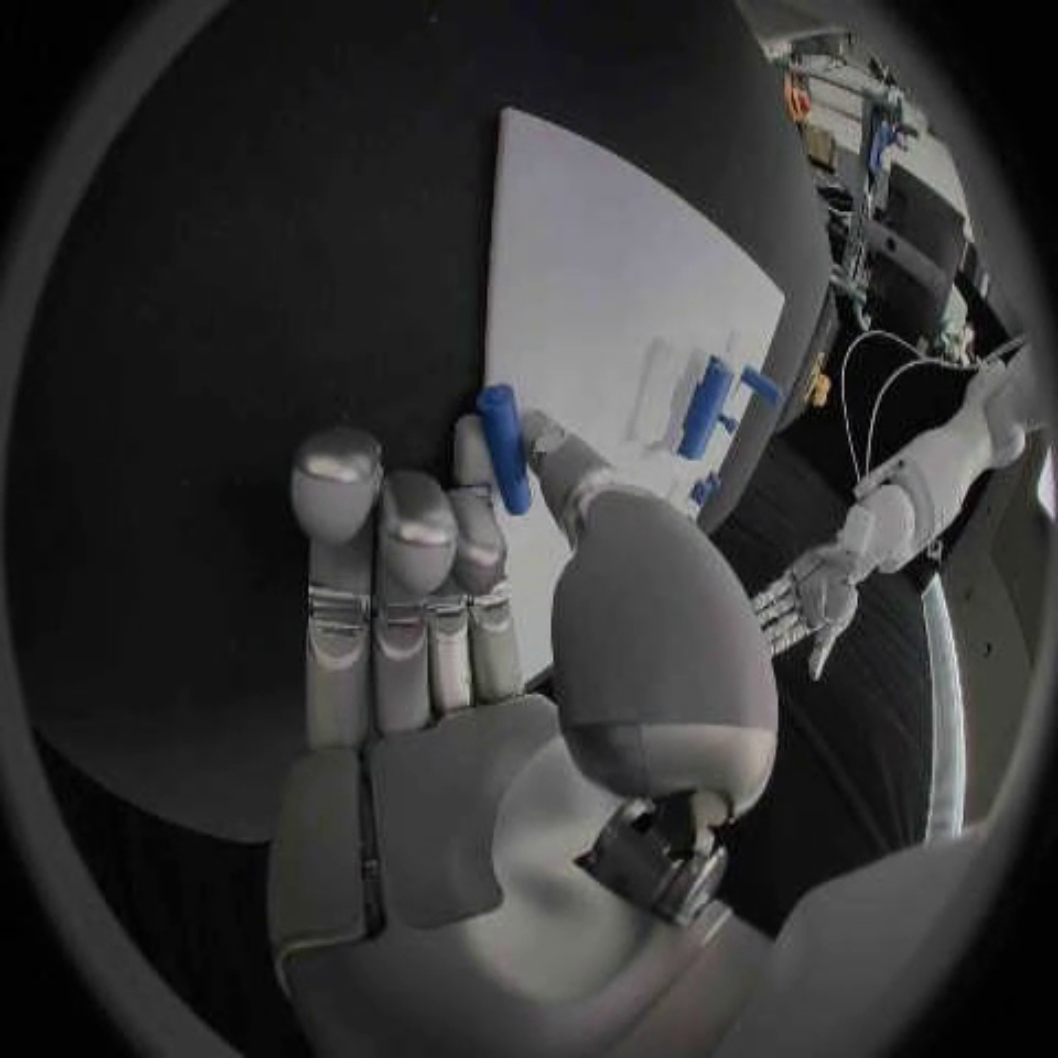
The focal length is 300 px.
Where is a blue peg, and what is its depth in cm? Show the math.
Position in the image: (505, 448)
Endpoints: (491, 386), (523, 514)
Size in pixels = sqrt((523 - 491)^2 + (514 - 386)^2) = 132 px
True size: about 5.5 cm
Depth = focal length * true size / size in pixels = 300 * 5.5 / 132 = 12.5 cm
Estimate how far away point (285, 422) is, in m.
0.084
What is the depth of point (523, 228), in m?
0.089
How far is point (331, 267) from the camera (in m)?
0.069
